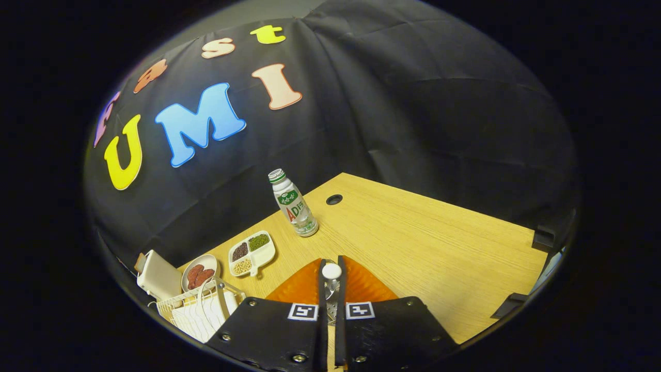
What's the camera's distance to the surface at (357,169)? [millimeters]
roughly 918 mm
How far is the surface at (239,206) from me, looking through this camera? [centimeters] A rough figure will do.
roughly 62 cm
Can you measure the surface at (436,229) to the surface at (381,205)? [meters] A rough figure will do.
roughly 0.17 m
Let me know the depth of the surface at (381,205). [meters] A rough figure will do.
roughly 0.43 m
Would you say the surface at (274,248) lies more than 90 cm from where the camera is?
no
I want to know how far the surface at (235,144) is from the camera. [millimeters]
roughly 574 mm
